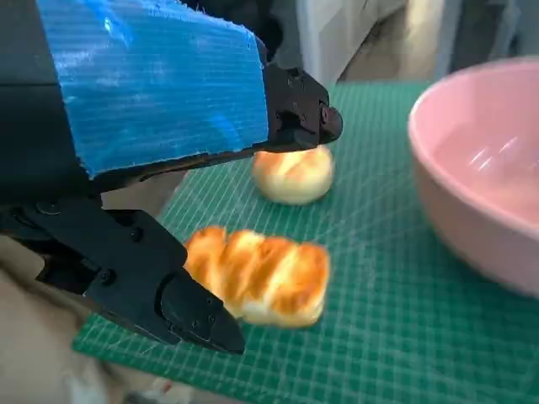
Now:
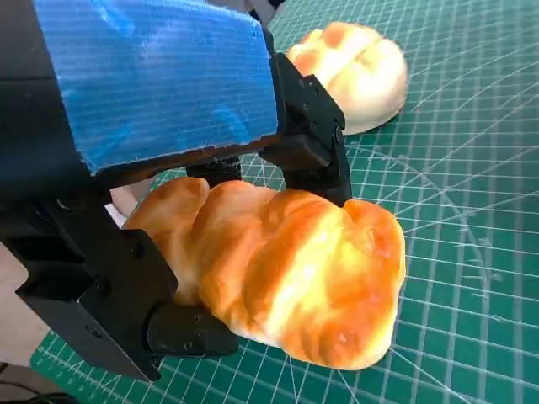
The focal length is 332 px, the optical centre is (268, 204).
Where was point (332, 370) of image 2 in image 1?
[292, 333]
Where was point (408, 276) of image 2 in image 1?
[332, 279]
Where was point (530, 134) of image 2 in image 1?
[395, 204]
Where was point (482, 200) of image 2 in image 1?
[371, 239]
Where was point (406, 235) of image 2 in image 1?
[331, 257]
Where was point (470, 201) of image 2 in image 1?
[365, 239]
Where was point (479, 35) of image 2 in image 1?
[374, 141]
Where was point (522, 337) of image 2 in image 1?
[385, 304]
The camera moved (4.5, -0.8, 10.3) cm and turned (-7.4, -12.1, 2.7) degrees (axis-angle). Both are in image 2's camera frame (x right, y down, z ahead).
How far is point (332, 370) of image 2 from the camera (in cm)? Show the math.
Same point in image 1: (292, 333)
Lens distortion: small
Corrected for the turn = (292, 333) rotated by (7.4, 12.1, -2.7) degrees = (367, 287)
Parallax in y = 287 − 370 = -83 px
Pixels from centre = 287 − 204 = 83 px
Depth = (focal length × move down − pixels from centre × move ahead) ÷ parallax = (332 × (-0.8) − 83 × 10.3) ÷ (-83) = (-265.6 − 854.9) ÷ (-83) = -1120.5 ÷ (-83) = 13.5 cm
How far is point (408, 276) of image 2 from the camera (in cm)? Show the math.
Same point in image 1: (332, 279)
Lens distortion: small
Corrected for the turn = (332, 279) rotated by (7.4, 12.1, -2.7) degrees = (410, 233)
Parallax in y = 233 − 276 = -43 px
Pixels from centre = 233 − 204 = 29 px
Depth = (focal length × move down − pixels from centre × move ahead) ÷ parallax = (332 × (-0.8) − 29 × 10.3) ÷ (-43) = (-265.6 − 298.7) ÷ (-43) = -564.3 ÷ (-43) = 13.1 cm
